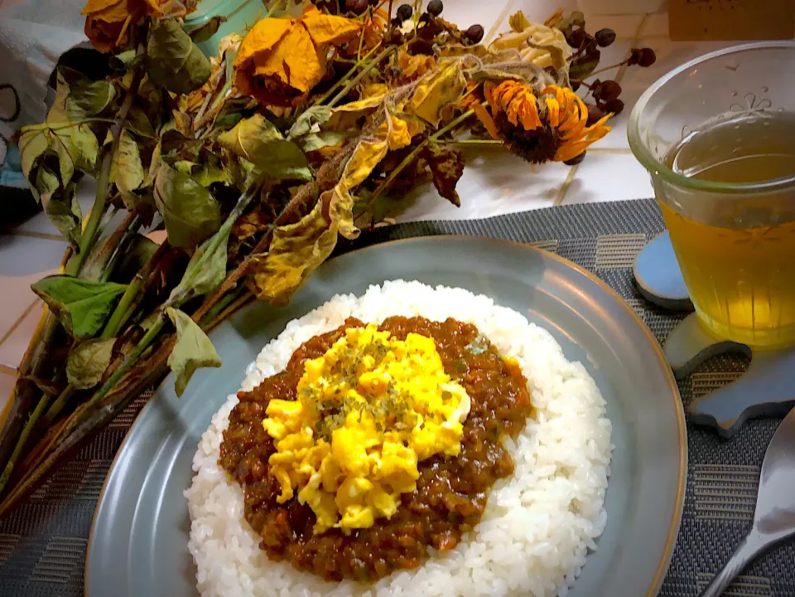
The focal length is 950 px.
Please estimate how far the spot at [725, 443] lies from the wooden coaster at [662, 275].
~0.083 meters
Which lies at the greater depth: the spot at [373, 220] or the curry sauce?
the spot at [373, 220]
Where along the depth axis is the wooden coaster at [662, 275], counting from the camera?
~0.415 meters
what depth is the spot at [228, 499] at
~0.390 meters
What distance separates the spot at [725, 443] from the camera?
~0.364 meters
Say how far the scrambled egg at [363, 426] is from the curry sauce at [436, 481].
~0.035 meters
Report the depth value at the scrambled egg.
~0.368 meters
